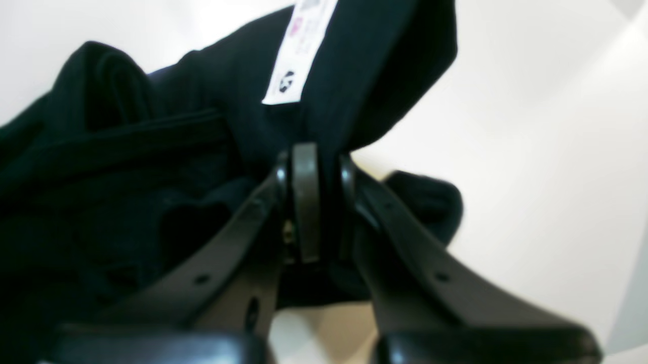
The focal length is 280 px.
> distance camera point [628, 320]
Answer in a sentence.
Seen from the camera, point [628, 320] lies at a depth of 23.3 cm.
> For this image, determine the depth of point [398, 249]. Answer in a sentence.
Measured from the camera, point [398, 249] is 6.5 cm away.
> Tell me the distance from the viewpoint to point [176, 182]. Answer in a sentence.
The camera's distance to point [176, 182] comes out to 19.0 cm.
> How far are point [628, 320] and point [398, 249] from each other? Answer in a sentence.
Point [398, 249] lies at a distance from point [628, 320] of about 31.4 cm.
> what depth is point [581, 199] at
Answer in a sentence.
Point [581, 199] has a depth from the camera of 24.8 cm.
